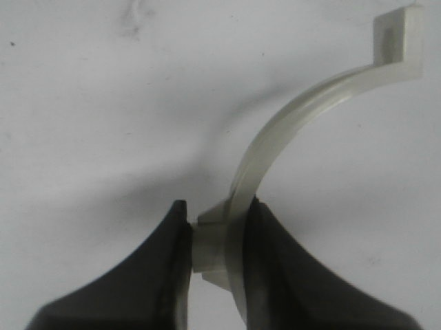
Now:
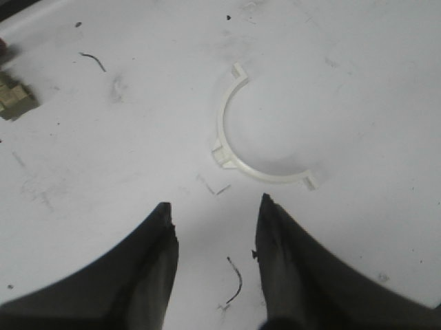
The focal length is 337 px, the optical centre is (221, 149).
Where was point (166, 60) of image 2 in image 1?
out of view
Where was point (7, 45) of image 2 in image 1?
out of view
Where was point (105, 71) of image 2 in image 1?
out of view
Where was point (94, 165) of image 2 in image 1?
[57, 137]
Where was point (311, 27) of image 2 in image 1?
out of view
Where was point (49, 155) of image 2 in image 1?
out of view
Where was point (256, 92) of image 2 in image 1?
[359, 97]
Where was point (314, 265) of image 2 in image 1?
on the gripper
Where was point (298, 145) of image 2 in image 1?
[389, 202]
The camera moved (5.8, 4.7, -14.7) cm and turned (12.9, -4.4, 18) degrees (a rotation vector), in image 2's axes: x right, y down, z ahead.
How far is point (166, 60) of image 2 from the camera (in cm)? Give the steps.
In image 1: out of view, so can't triangulate
Depth by eye ≈ 36.2 cm
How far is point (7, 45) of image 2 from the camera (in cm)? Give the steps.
In image 1: out of view, so can't triangulate
Depth by eye ≈ 35.9 cm
